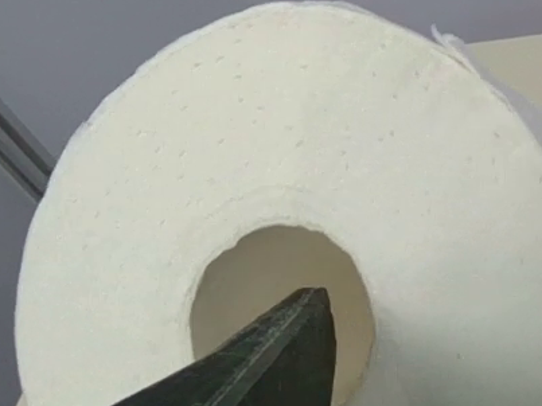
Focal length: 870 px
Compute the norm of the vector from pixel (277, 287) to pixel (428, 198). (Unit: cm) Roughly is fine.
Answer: 3 centimetres
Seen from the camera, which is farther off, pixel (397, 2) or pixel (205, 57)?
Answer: Pixel (397, 2)
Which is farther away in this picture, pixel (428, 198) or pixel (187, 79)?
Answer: Pixel (187, 79)
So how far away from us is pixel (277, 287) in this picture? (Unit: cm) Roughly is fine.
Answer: 15 centimetres
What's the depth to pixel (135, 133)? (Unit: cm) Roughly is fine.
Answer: 16 centimetres
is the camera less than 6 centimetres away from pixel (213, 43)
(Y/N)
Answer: N
